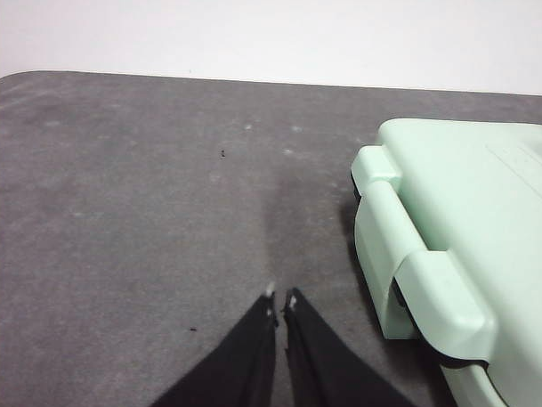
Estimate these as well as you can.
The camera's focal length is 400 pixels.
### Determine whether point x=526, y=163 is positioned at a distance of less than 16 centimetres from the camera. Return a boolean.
False

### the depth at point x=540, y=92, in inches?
28.4 inches

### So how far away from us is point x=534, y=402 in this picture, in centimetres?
14.8 centimetres

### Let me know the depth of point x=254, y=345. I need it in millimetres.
87 millimetres

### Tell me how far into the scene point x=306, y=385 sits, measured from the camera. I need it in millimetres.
87 millimetres

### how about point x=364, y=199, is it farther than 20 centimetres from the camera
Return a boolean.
True

